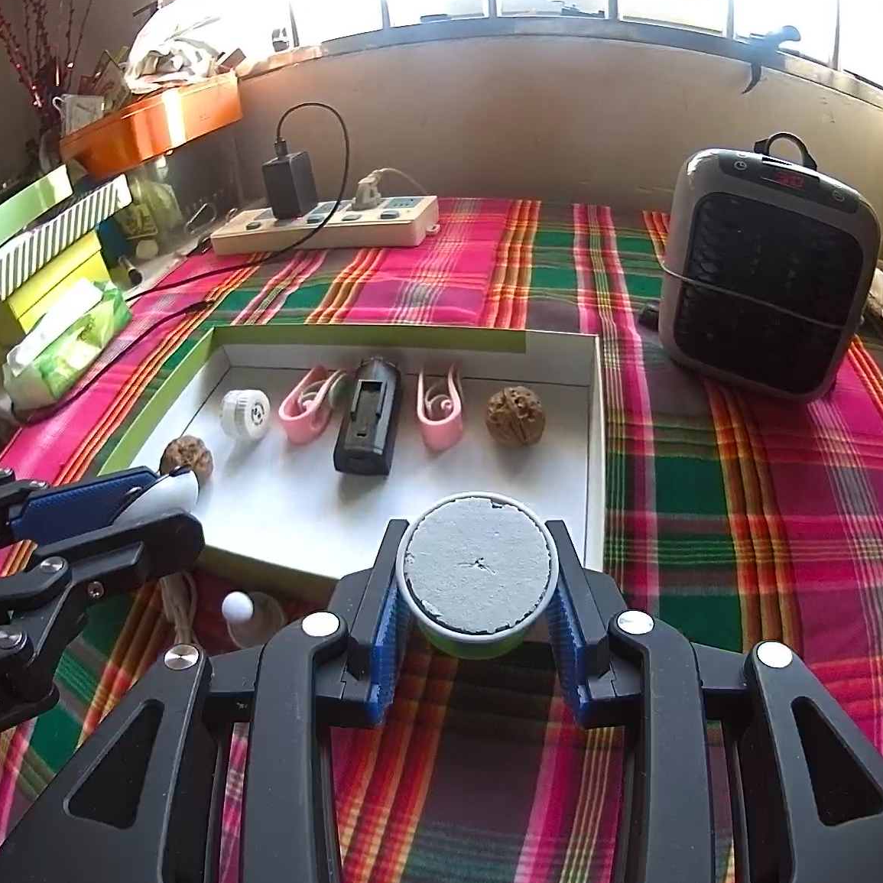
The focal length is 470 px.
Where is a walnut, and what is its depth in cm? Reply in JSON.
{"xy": [514, 411], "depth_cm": 21.5}
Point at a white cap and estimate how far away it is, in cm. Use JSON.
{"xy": [247, 408], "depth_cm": 22.7}
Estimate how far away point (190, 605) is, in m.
0.168
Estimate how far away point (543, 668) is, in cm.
15.4
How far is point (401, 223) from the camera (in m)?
0.396
